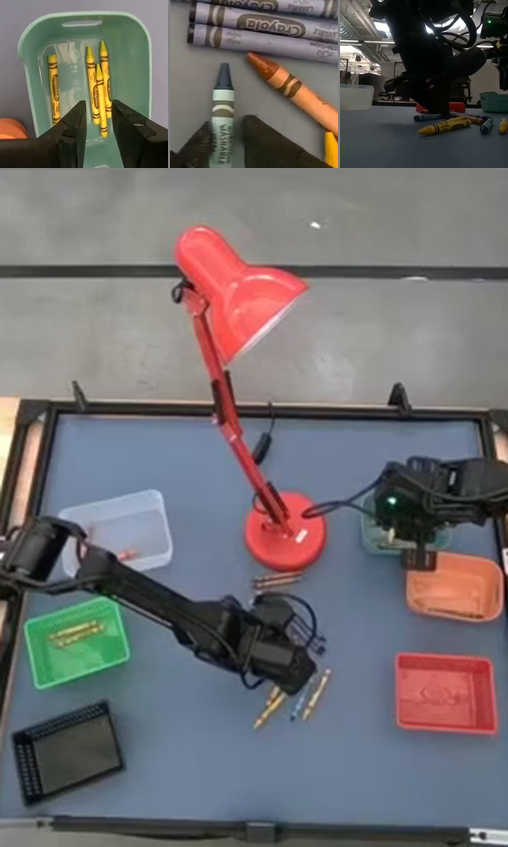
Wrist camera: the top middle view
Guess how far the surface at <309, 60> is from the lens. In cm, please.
I'd say 12.1 centimetres.
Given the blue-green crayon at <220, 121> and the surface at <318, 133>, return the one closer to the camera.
It looks like the blue-green crayon at <220, 121> is nearer.
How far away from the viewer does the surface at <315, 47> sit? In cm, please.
Looks like 11.6 centimetres.
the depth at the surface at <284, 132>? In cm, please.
About 11.6 centimetres.
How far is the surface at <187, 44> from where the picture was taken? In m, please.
About 0.107 metres.
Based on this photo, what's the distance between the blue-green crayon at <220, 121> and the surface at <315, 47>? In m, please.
That's roughly 0.050 metres.
